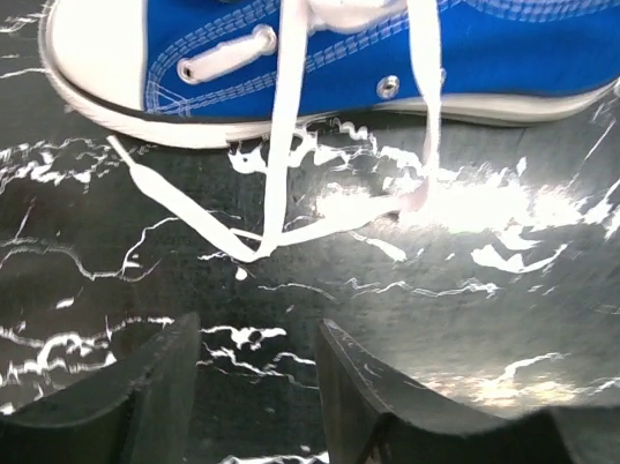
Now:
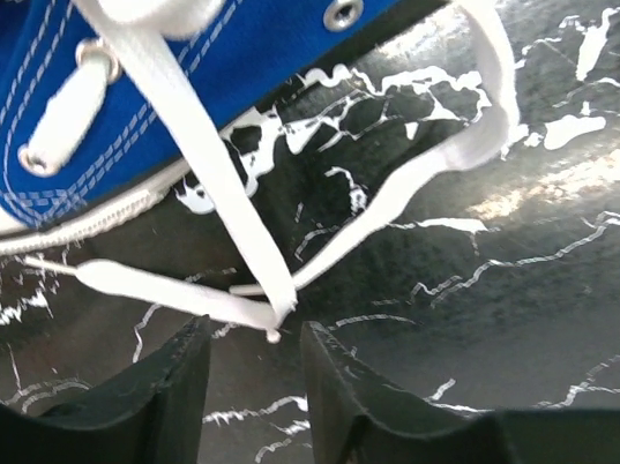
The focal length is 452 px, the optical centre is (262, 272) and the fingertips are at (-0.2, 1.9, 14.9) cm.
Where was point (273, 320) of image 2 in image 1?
[249, 263]
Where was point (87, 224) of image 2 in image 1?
[170, 134]
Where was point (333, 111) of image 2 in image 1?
[348, 149]
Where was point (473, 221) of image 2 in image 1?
[400, 251]
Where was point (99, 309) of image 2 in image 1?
[127, 203]
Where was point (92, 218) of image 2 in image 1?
[178, 132]
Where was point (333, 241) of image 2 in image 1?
[312, 226]
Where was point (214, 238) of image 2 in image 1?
[237, 192]
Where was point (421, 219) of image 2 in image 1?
[370, 237]
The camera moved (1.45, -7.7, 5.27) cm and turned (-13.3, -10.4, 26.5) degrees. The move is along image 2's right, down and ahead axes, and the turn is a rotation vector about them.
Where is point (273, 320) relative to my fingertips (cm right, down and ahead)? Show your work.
Match in image 1: (249, 263)
Lens distortion: small
Without the rotation = (249, 263) rotated by (13.3, 10.4, -26.5) degrees = (302, 146)
Parallax in y = 146 - 320 = -174 px
Pixels from centre = 146 - 272 = -126 px
Depth = (focal length * move down - pixels from centre * move ahead) / parallax = (452 * (-7.7) - (-126) * 5.27) / (-174) = (-3480.4 - (-664.02)) / (-174) = -2816.38 / (-174) = 16.2 cm
Right of the camera = (x - centre x) * depth / focal length = (273 - 262) * 16.2 / 452 = 0.4 cm
Down from the camera = (y - centre y) * depth / focal length = (320 - 272) * 16.2 / 452 = 1.7 cm
From the fingertips = (right, down, depth) - fingertips = (0.4, 1.7, 16.2) - (-0.2, 1.9, 14.9) = (0.6, -0.2, 1.3) cm
Would closing now pinch that exact spot? maybe
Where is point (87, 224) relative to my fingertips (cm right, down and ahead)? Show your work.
Match in image 1: (170, 134)
Lens distortion: small
Without the rotation = (170, 134) rotated by (13.3, 10.4, -26.5) degrees = (167, 62)
Parallax in y = 62 - 224 = -162 px
Pixels from centre = 62 - 272 = -210 px
Depth = (focal length * move down - pixels from centre * move ahead) / parallax = (452 * (-7.7) - (-210) * 5.27) / (-162) = (-3480.4 - (-1106.7)) / (-162) = -2373.7 / (-162) = 14.7 cm
Right of the camera = (x - centre x) * depth / focal length = (87 - 262) * 14.7 / 452 = -5.7 cm
Down from the camera = (y - centre y) * depth / focal length = (224 - 272) * 14.7 / 452 = -1.6 cm
From the fingertips = (right, down, depth) - fingertips = (-5.7, -1.6, 14.7) - (-0.2, 1.9, 14.9) = (-5.5, -3.5, -0.2) cm
Would closing now pinch that exact spot? no
